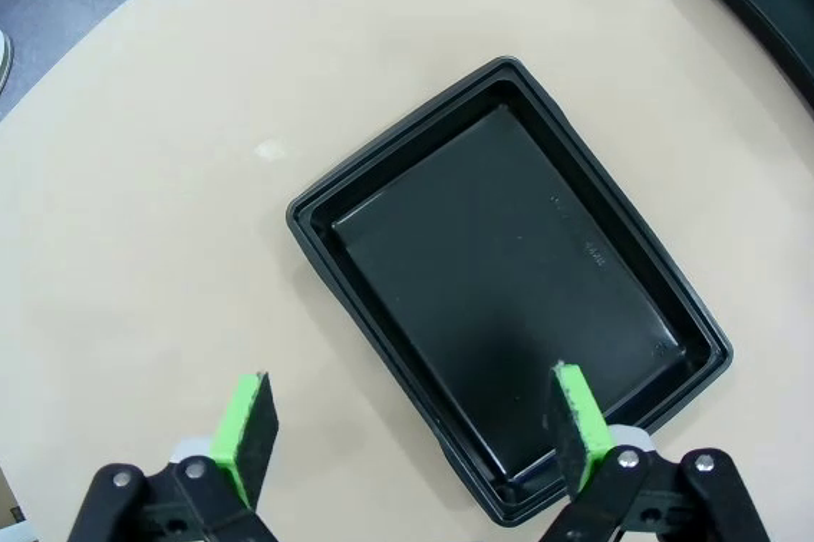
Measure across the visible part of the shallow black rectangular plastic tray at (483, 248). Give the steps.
Real size ≈ 13.4 cm
Edges: (392, 372), (628, 202)
Apparent size = √((628 − 392)² + (372 − 202)²) = 291 px
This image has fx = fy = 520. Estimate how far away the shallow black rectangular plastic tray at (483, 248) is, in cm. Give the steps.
Depth = focal length × real size / apparent size = 520 × 13.4 / 291 = 23.9 cm
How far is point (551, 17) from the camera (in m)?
0.28
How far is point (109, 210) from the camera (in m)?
0.29
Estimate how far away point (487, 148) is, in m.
0.27
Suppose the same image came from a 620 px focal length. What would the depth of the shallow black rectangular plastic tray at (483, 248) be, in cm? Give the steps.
Depth = focal length × real size / apparent size = 620 × 13.4 / 291 = 28.5 cm
